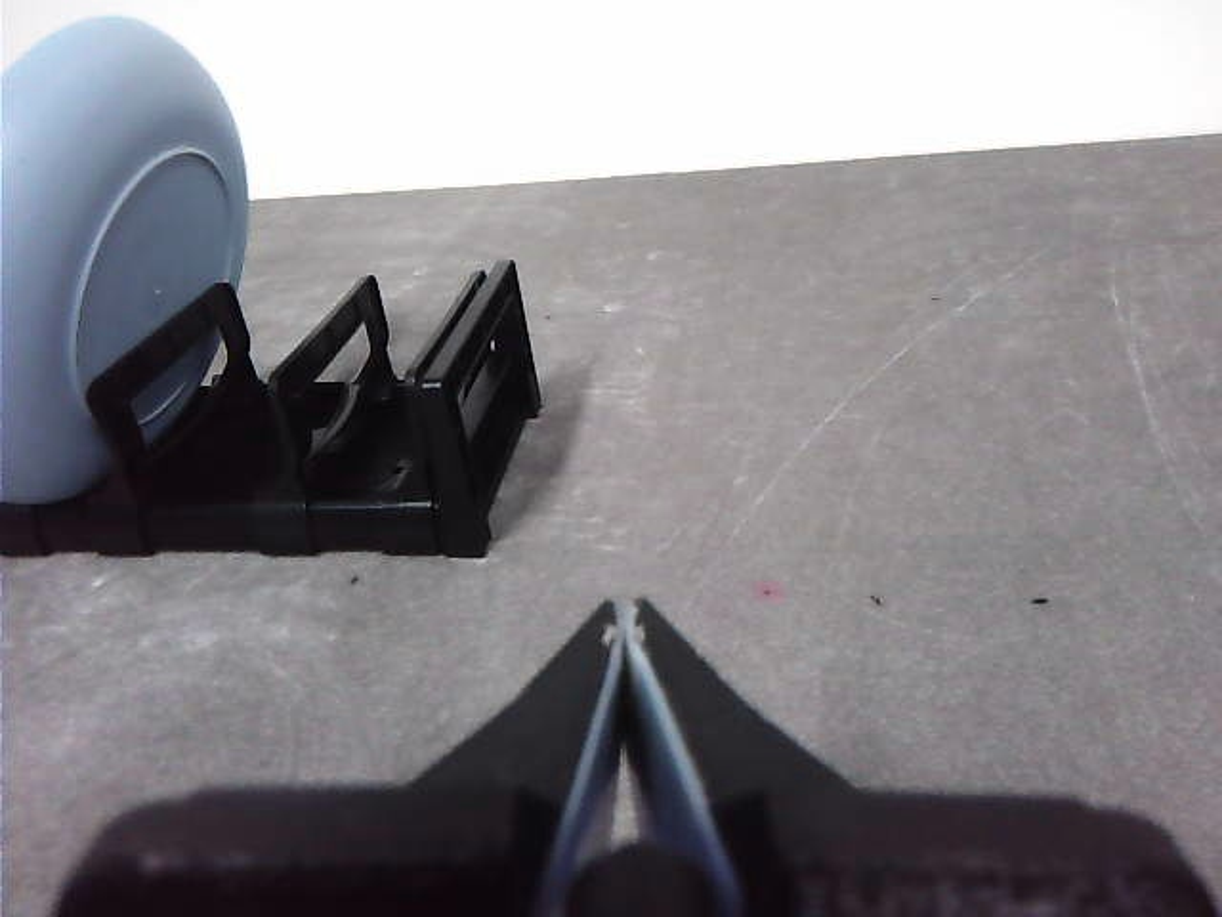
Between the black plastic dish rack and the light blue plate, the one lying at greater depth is the black plastic dish rack.
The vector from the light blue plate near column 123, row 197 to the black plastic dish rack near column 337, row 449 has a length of 5.0 in.
